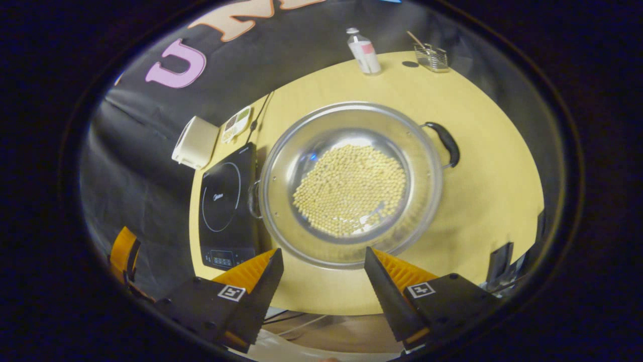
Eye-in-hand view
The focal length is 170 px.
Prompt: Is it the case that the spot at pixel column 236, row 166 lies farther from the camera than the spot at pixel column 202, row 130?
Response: no

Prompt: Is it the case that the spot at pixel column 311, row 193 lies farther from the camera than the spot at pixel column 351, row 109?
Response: yes

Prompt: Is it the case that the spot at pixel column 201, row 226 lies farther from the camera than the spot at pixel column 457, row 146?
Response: yes

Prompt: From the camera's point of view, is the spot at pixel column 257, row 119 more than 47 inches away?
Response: no

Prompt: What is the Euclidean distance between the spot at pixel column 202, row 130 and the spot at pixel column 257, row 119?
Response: 11.5 inches

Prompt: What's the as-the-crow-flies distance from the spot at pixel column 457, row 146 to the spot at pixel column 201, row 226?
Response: 26.9 inches

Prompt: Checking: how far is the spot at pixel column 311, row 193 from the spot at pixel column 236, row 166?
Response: 8.9 inches

